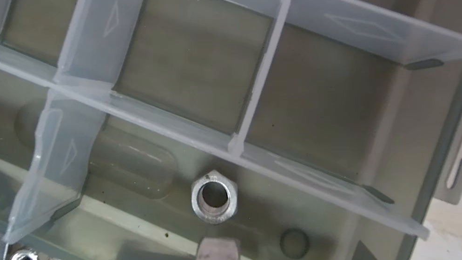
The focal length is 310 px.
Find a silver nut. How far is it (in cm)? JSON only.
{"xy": [213, 192], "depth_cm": 17.0}
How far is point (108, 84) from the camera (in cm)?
16.7
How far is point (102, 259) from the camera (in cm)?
13.8
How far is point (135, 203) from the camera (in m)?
0.177
